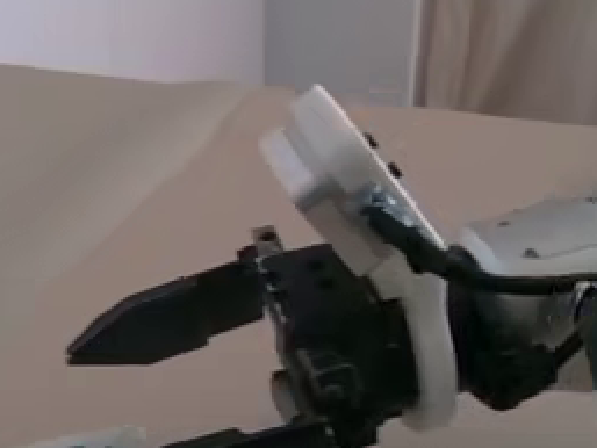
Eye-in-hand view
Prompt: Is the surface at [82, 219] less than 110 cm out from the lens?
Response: yep

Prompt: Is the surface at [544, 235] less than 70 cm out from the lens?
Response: yep

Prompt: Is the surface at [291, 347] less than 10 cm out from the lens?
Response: nope

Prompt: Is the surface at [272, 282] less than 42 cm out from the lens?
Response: yep

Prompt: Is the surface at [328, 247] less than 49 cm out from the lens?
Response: yep

